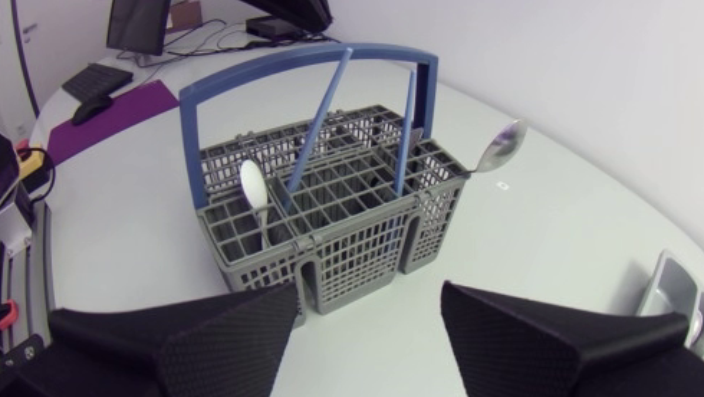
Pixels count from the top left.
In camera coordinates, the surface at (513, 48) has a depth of 23.3 inches.
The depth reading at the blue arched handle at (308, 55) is 7.9 inches.
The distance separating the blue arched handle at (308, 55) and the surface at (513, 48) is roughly 23.2 inches.
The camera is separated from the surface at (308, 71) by 30.5 inches.
